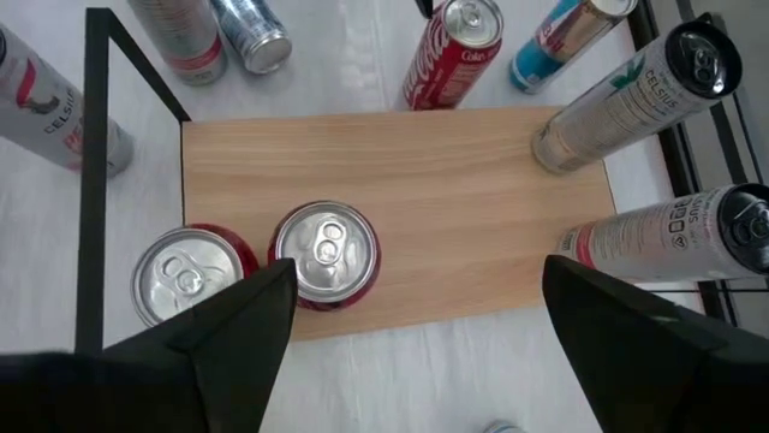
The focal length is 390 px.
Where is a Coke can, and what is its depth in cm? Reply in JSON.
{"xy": [325, 236], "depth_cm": 21.3}
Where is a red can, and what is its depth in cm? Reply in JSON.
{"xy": [460, 43], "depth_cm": 30.9}
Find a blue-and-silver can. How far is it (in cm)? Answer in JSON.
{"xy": [580, 19], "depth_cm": 34.1}
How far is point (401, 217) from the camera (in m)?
0.350
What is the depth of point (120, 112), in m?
0.370
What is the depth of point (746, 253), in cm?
21.8
